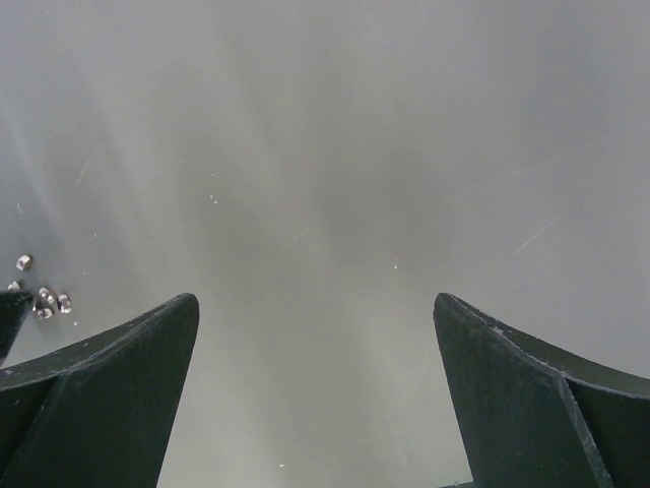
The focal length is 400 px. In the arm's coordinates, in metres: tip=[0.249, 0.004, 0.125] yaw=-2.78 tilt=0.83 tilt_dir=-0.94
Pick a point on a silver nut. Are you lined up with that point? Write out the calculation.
Silver nut: pixel (25, 261)
Where the gripper would land if it went straight down: (366, 264)
Error right in the picture ≈ -0.289 m
Error up in the picture ≈ -0.010 m
Picture right, in the arm's axes = (cos(yaw), sin(yaw)) = (cos(-2.78), sin(-2.78)) = (-0.935, -0.354)
Picture up, in the arm's axes = (-sin(yaw), cos(yaw)) = (0.354, -0.935)
Move = error right · picture right + error up · picture up = -0.289 · (-0.935, -0.354) + (-0.010) · (0.354, -0.935) = (0.267, 0.112) m
Target = tip + move = (0.249, 0.004) + (0.267, 0.112) = (0.516, 0.116) m
Distance to move = √(0.267² + 0.112²) = 0.290 m
Lined up (within 0.02 m)? 0.290 ≥ 0.02, so no
